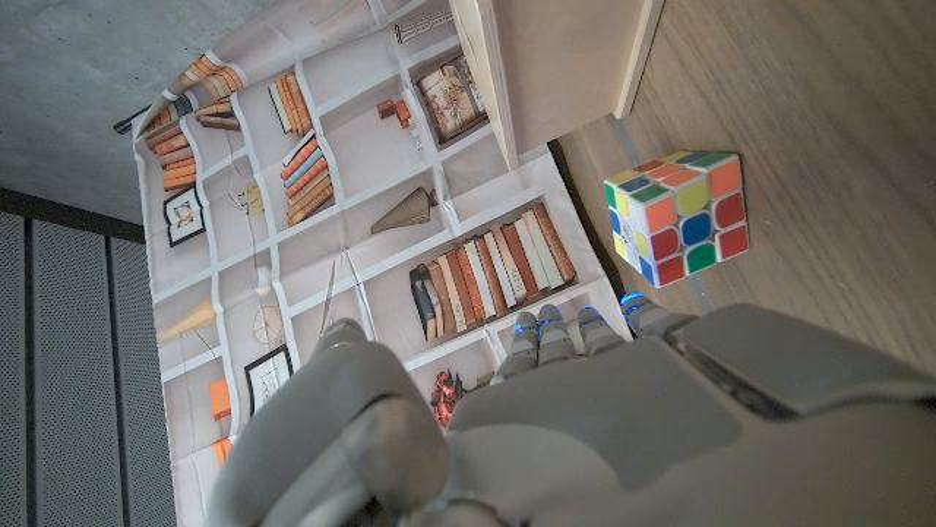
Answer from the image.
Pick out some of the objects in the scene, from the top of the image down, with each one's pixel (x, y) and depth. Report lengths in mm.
1. printed bookshelf curtain: [296, 176], 664 mm
2. rubik's cube: [674, 217], 187 mm

